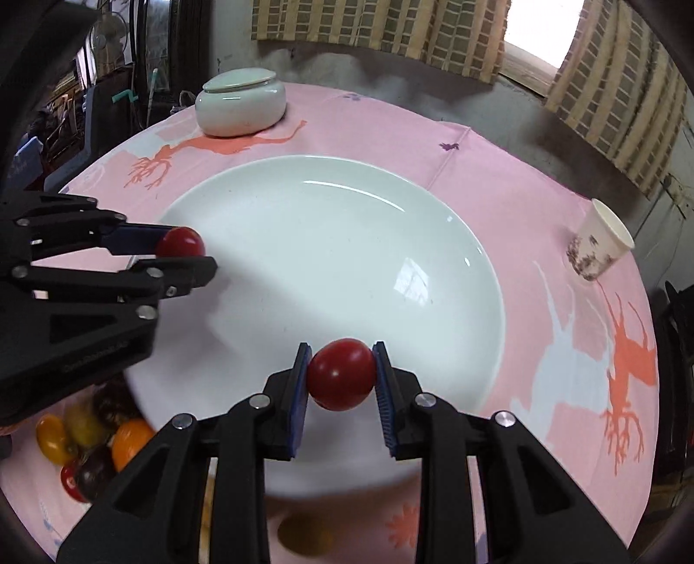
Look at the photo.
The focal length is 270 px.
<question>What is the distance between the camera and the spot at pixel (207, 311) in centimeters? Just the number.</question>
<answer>16.0</answer>
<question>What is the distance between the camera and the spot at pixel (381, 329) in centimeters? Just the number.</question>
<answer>16.7</answer>
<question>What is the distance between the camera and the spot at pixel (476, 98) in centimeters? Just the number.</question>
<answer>62.0</answer>
